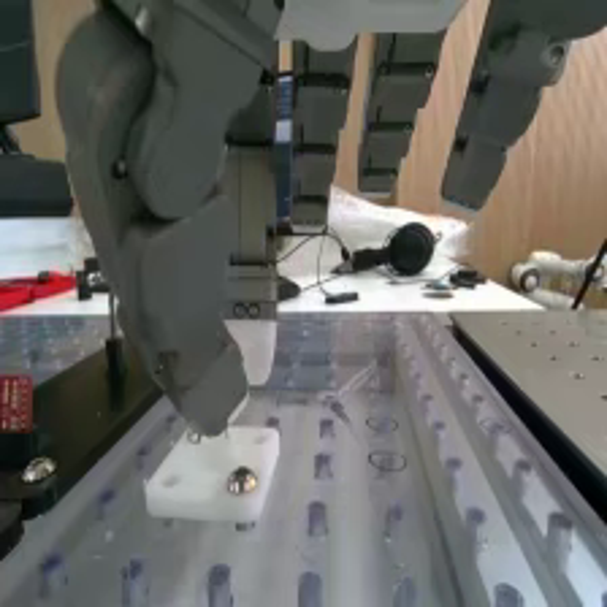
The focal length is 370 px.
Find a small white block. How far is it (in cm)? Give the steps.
Position in the image: (191, 483)
Edges: (153, 475), (272, 475)
Apparent span = 272 - 153 = 119 px
Physical span ~ 4.1 cm
Depth = focal length * physical span / apparent span = 370 * 4.1 / 119 = 12.7 cm
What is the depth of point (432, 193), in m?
2.41
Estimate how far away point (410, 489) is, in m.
0.13
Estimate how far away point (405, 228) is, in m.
0.92
